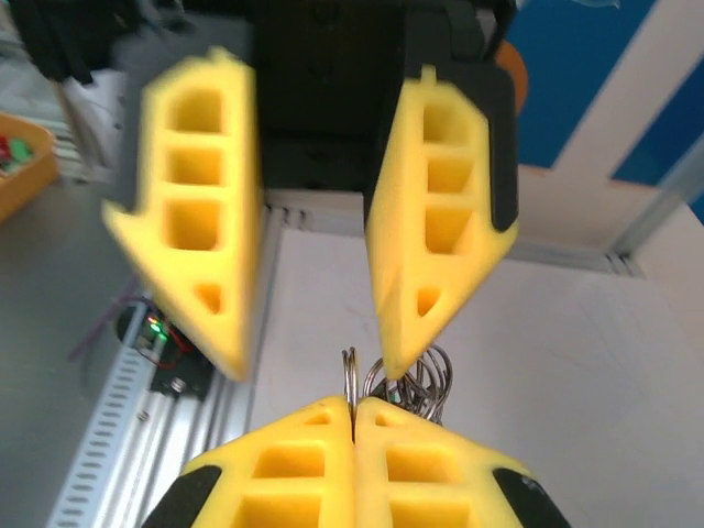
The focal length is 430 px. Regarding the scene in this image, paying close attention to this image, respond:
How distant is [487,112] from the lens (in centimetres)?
9.6

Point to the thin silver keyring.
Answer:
[350,376]

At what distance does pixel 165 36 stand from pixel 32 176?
2.342 feet

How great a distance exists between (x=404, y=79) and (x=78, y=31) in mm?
374

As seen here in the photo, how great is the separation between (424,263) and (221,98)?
54 mm

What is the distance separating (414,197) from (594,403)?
25.82 inches

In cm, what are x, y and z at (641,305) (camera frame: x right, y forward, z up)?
(51.9, 76.0, -7.3)

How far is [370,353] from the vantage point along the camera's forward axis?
60.1 cm

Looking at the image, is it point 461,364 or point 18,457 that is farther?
point 461,364

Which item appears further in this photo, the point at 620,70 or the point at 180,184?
the point at 620,70

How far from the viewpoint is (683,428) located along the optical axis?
24.00 inches

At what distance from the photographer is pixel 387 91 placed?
116 millimetres

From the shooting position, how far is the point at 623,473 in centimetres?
55.0

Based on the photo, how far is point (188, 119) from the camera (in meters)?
0.09

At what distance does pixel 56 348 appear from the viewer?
0.53 metres

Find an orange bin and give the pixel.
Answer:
[17, 165]

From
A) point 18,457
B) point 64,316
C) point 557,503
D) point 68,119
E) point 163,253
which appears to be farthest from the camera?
point 68,119

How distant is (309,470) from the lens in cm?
7.3

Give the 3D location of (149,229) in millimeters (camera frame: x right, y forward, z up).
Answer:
(-37, 80, 6)
